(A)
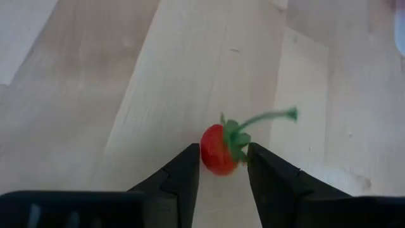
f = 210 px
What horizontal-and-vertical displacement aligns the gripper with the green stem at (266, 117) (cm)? right by 3.1; up by 0.8
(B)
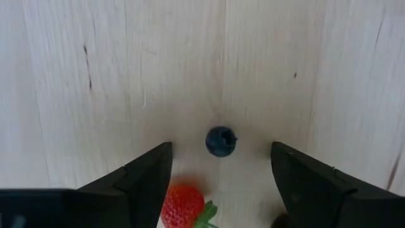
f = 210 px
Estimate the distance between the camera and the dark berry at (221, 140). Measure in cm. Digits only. 10.0
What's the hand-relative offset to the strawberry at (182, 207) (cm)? left by 2.1; down by 2.2; back by 1.7
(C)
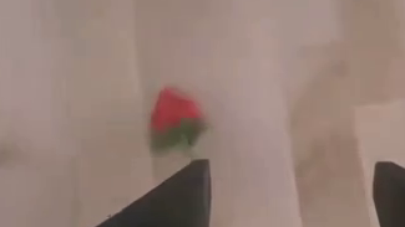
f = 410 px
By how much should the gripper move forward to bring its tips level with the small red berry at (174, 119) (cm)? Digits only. 15.7
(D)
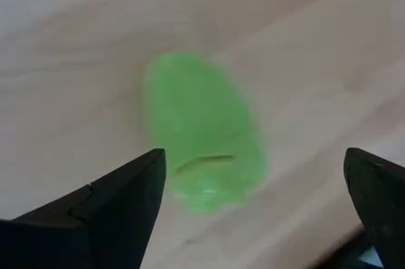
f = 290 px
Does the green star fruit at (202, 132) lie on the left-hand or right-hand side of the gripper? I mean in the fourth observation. left
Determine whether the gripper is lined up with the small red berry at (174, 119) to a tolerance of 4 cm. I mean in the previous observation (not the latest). no
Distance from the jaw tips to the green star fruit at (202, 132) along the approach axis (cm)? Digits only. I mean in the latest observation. 5.0
